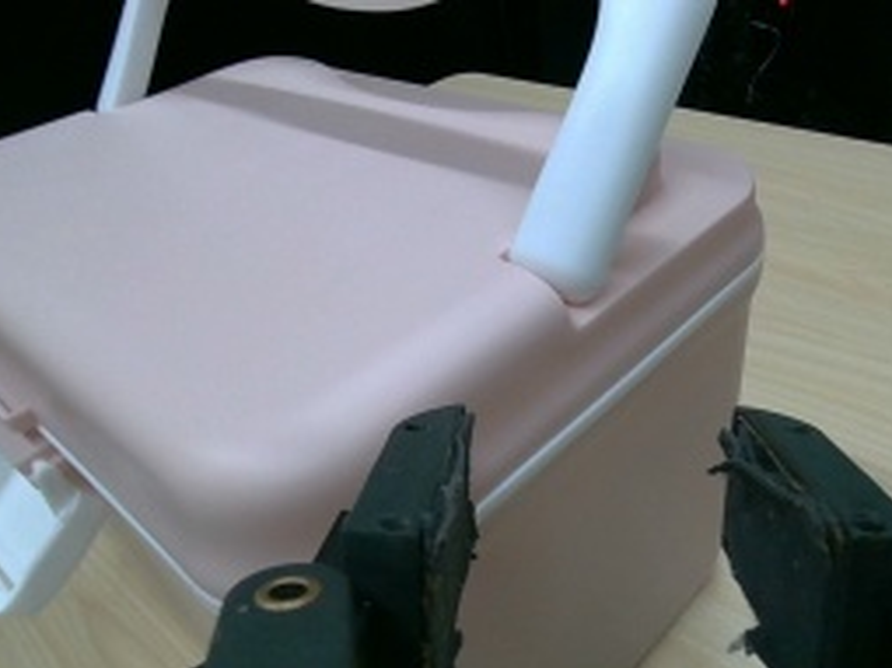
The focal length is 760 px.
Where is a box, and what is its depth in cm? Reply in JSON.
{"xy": [267, 278], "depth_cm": 15.2}
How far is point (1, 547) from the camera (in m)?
0.176
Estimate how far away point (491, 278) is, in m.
0.136
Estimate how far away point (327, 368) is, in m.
0.114
